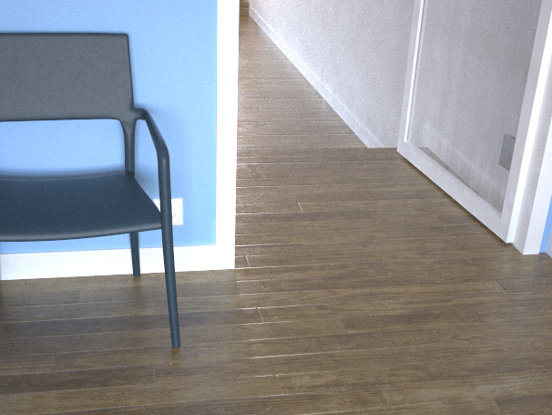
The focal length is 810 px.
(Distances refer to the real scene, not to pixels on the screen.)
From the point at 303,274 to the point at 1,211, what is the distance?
889 mm

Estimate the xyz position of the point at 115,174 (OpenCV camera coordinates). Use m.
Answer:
(-0.41, -0.08, 2.09)

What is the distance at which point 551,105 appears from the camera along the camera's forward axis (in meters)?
2.38

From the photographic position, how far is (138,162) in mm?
2204

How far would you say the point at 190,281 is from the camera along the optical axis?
7.50 feet

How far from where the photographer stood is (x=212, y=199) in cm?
229

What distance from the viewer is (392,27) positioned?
13.1 ft

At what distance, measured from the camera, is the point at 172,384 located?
1814 mm

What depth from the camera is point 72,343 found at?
1958 millimetres

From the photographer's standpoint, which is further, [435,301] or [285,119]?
[285,119]

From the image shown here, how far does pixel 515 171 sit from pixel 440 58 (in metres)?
0.67

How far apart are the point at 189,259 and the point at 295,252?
1.14ft

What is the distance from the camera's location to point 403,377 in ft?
6.16

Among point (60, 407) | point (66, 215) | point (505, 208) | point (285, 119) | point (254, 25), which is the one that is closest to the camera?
point (60, 407)

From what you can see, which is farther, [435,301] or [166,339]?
[435,301]

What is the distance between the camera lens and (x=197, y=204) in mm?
2282

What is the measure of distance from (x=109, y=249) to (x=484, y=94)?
1.34m

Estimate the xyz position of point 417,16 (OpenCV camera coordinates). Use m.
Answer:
(0.54, -0.72, 3.18)

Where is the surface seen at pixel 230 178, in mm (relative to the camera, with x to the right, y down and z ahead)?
(-125, -79, 2261)

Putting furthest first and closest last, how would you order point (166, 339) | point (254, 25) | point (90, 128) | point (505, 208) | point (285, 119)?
1. point (254, 25)
2. point (285, 119)
3. point (505, 208)
4. point (90, 128)
5. point (166, 339)

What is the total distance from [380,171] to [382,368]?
1.40 m

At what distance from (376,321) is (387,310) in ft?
0.24

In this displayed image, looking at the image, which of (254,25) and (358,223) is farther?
(254,25)
